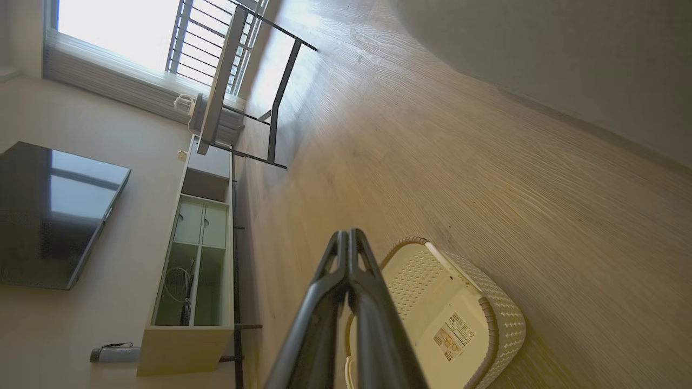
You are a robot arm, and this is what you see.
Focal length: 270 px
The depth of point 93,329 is 1.26 metres.
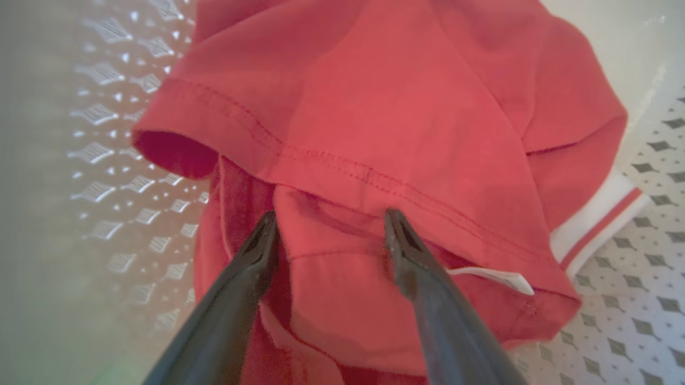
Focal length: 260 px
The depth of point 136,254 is 0.14 metres.
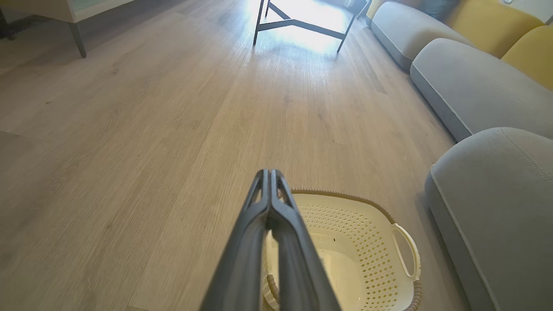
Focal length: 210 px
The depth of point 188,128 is 0.73 metres.
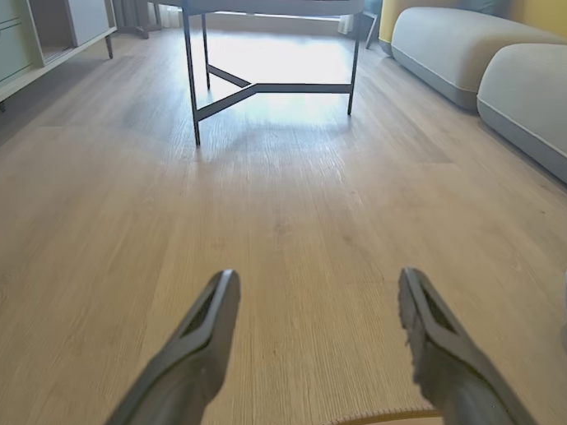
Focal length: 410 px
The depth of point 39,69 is 1.52 metres.
